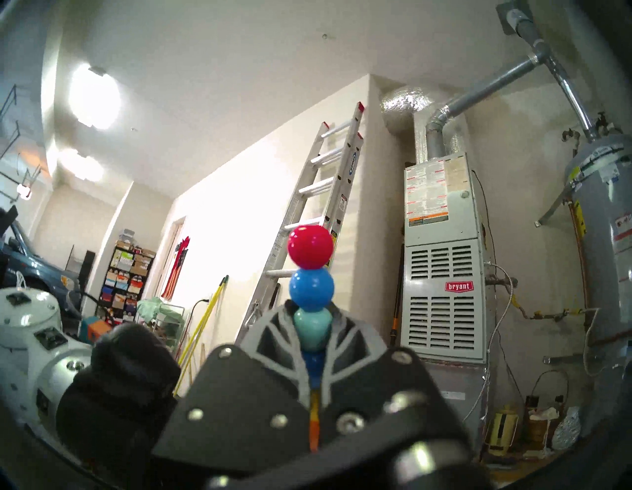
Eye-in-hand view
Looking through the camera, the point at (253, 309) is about 1.25 m away.
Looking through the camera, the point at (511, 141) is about 1.68 m away.
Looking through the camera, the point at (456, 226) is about 1.06 m away.
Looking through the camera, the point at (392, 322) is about 1.58 m away.
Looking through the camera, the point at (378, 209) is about 1.68 m away.
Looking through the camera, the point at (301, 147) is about 2.22 m away.
